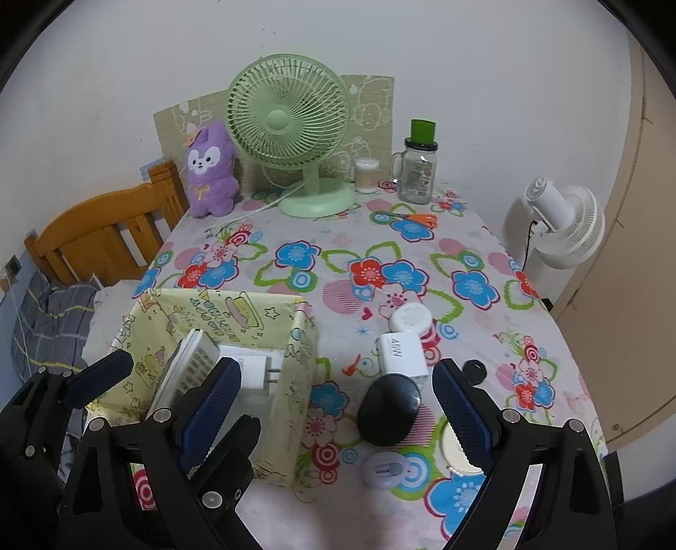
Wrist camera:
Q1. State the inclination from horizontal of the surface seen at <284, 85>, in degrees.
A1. about 80°

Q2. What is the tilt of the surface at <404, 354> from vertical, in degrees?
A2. about 90°

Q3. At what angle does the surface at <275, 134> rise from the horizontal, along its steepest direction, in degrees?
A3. about 77°

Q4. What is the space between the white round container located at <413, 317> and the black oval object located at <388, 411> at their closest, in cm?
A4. about 6.9 cm

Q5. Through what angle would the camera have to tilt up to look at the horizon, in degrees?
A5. about 43°

